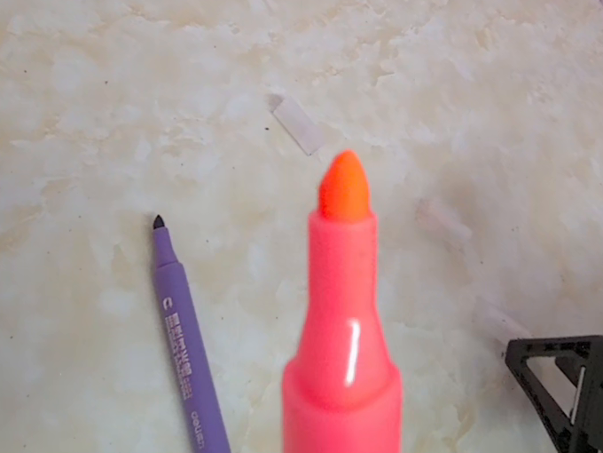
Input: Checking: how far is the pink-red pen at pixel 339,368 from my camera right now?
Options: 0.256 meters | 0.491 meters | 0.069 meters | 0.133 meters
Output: 0.069 meters
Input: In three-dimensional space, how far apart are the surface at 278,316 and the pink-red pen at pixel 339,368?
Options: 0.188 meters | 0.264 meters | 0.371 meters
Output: 0.264 meters
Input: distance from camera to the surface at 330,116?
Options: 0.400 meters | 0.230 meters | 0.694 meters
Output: 0.400 meters
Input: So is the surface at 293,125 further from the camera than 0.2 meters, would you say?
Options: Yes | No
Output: Yes
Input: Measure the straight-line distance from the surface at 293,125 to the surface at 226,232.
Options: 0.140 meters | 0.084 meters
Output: 0.084 meters
